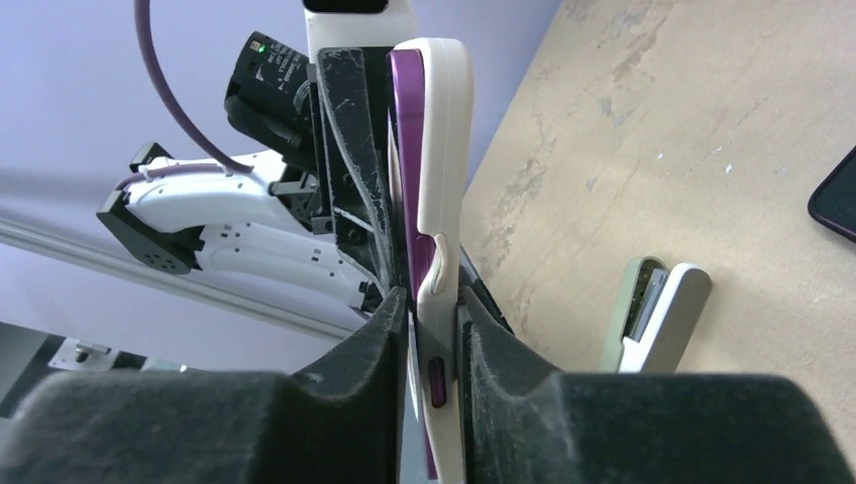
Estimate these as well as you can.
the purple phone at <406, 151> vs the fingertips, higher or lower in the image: higher
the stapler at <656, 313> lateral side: right
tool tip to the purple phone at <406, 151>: 6 centimeters
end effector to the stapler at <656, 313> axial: 6 centimeters
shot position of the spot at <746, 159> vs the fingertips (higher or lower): higher
